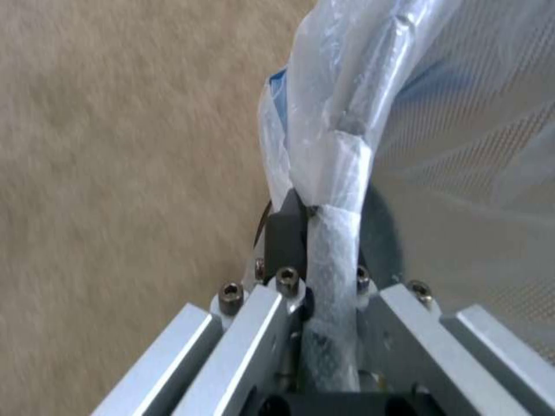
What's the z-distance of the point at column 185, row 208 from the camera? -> roughly 43.0 centimeters
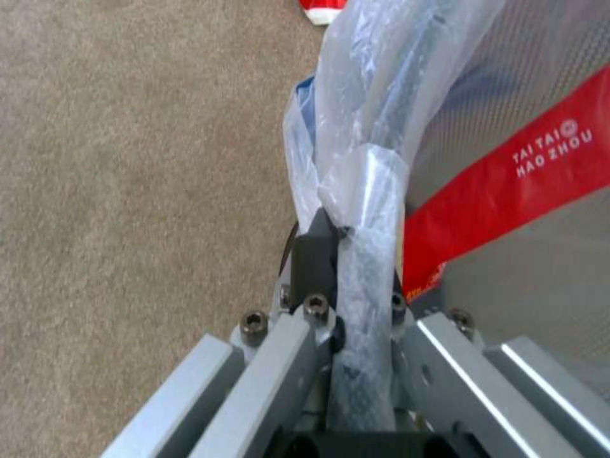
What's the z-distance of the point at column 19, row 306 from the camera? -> roughly 33.4 centimeters
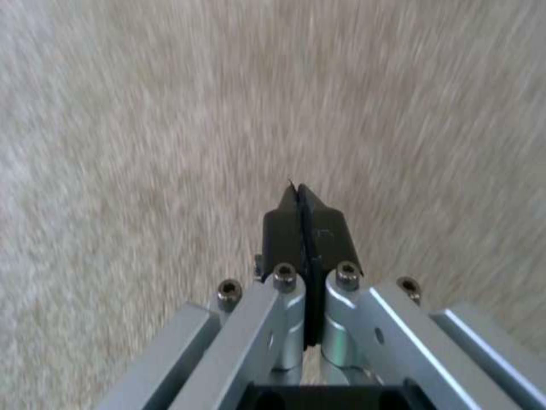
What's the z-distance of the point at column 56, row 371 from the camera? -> roughly 17.5 centimeters
